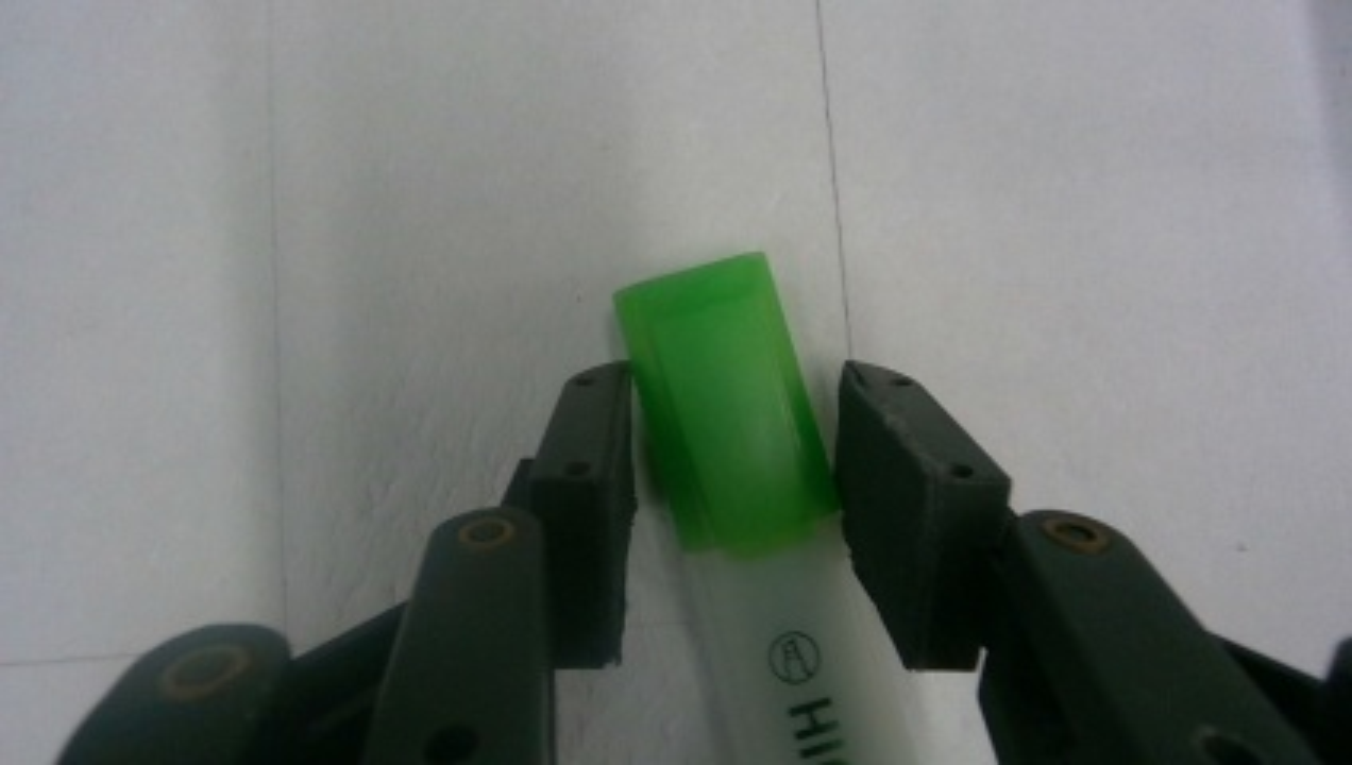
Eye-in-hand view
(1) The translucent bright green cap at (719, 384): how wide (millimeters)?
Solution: 23 millimeters
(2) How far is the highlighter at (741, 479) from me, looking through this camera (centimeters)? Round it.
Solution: 10 centimeters
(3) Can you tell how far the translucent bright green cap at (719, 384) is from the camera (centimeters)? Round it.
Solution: 10 centimeters
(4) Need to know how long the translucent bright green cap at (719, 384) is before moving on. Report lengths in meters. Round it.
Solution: 0.04 meters
